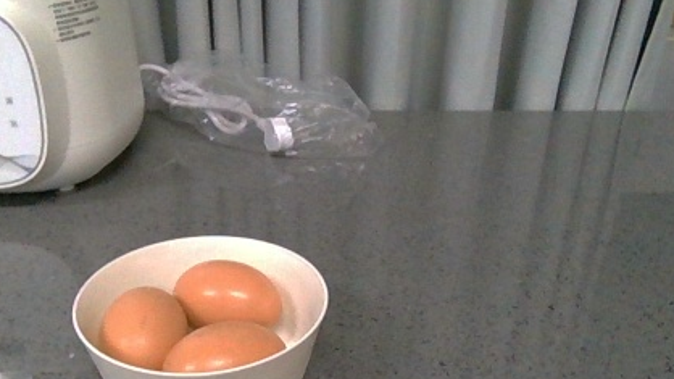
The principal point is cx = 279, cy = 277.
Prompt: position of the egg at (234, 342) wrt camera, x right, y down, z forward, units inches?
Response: (-0.8, 1.1, 10.8)

